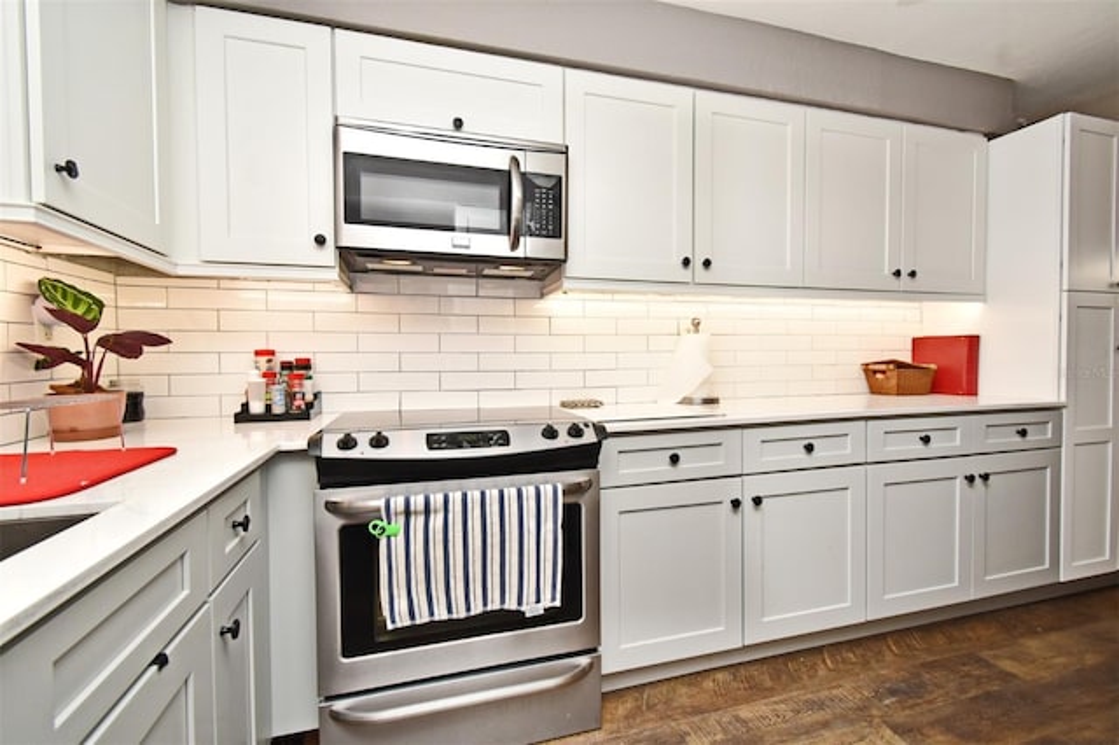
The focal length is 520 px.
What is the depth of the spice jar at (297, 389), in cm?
187.9
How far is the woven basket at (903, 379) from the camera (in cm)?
266.0
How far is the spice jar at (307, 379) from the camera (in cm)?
193.7
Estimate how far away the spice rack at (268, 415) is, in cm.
181.7
